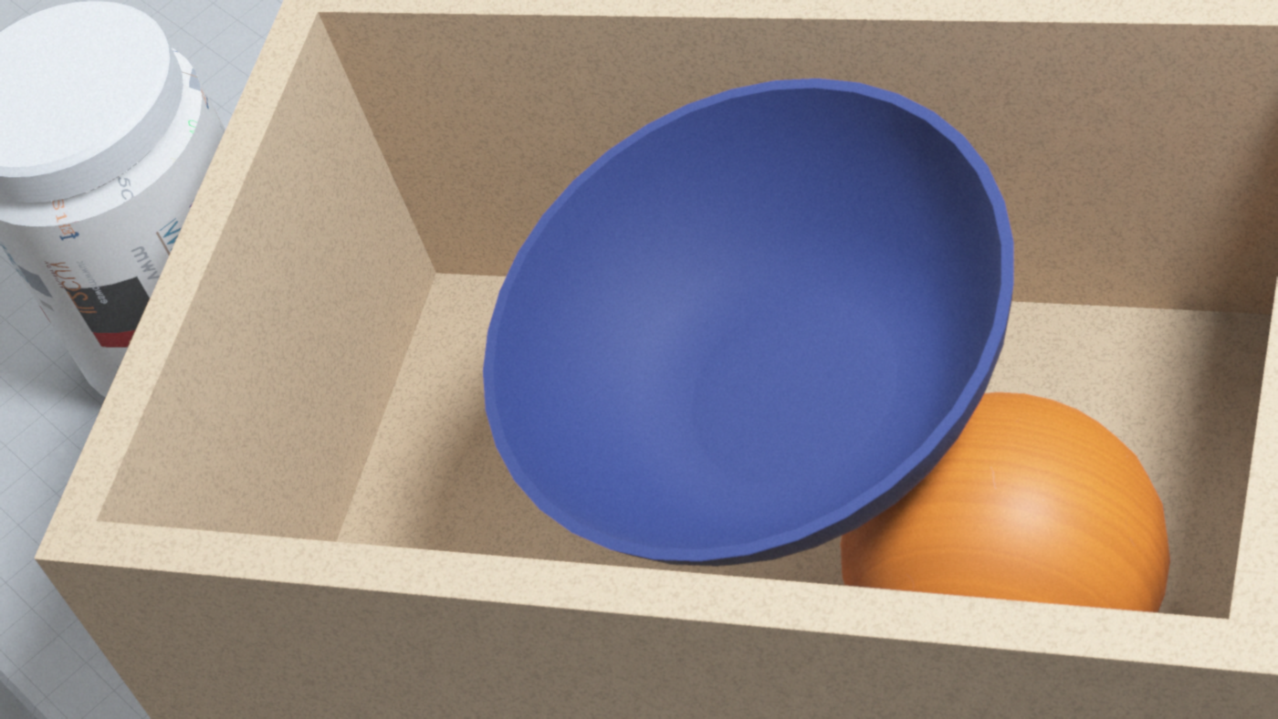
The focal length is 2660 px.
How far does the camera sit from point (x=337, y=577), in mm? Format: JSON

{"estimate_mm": 628}

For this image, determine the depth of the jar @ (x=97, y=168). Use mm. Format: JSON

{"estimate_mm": 754}

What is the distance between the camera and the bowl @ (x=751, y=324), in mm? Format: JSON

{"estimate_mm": 702}

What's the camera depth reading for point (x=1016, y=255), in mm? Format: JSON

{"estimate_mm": 765}

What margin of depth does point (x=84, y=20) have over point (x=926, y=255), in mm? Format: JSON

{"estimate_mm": 104}

